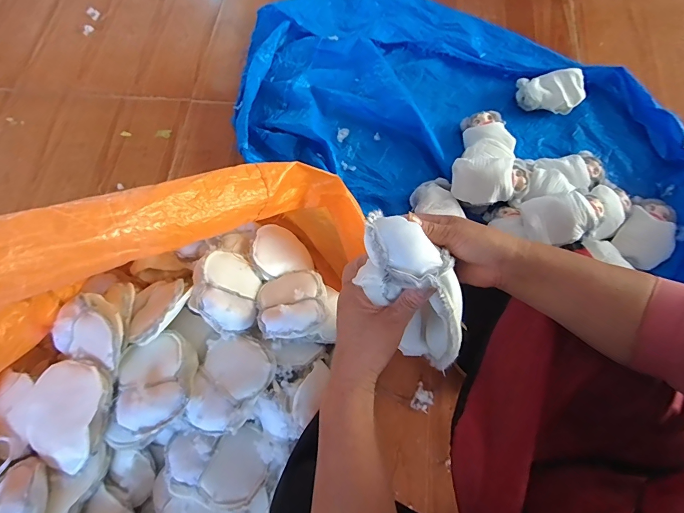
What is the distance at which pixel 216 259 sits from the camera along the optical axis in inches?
29.82

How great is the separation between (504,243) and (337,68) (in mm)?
924

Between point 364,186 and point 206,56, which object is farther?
point 206,56

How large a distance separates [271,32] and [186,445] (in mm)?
1165

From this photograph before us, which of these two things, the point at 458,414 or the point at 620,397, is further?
the point at 458,414

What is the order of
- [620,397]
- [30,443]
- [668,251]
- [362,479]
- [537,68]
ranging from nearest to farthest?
[362,479] < [620,397] < [30,443] < [668,251] < [537,68]

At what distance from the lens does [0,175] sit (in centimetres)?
107.0

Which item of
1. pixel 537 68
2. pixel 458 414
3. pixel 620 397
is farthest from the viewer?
pixel 537 68

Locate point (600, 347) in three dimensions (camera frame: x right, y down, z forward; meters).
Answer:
(0.268, 0.094, 0.377)

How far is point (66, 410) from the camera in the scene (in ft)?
1.980

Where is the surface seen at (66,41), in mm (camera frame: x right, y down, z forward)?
(-915, -714, 1210)

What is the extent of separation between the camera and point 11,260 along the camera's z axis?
0.406 metres

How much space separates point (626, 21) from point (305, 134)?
109.1 centimetres

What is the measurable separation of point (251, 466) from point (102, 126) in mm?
1064

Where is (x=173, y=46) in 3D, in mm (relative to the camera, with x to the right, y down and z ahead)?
(-554, -691, 1199)

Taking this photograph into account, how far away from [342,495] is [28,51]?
162.0 centimetres

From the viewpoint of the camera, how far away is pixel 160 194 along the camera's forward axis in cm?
54.1

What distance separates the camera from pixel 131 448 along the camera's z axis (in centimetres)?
65.0

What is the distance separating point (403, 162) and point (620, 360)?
760mm

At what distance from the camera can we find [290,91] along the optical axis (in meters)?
1.094

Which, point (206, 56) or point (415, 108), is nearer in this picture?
point (415, 108)

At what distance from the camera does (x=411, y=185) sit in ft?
3.248

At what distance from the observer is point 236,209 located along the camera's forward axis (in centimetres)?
62.2
